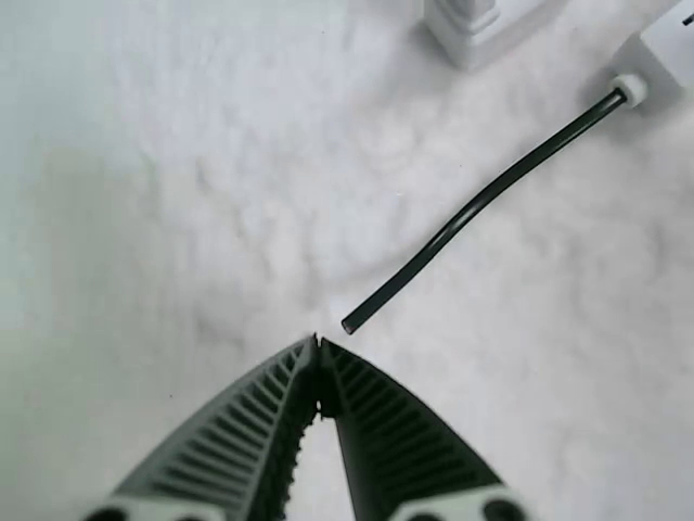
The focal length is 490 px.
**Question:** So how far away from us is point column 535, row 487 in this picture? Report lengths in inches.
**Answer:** Point column 535, row 487 sits about 5.9 in away.

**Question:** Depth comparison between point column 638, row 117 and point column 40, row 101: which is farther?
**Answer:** Point column 40, row 101 is the farther one.

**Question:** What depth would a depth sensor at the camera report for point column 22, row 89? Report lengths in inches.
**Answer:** 6.9 in, roughly.

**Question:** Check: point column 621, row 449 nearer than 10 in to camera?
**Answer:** yes

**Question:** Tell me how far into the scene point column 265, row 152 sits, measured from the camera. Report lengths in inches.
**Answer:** The camera is 6.5 in from point column 265, row 152.

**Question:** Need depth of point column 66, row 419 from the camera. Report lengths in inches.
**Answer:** About 6.6 in from the camera.

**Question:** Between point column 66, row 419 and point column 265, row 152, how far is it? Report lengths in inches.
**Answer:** Just about 4.4 in.

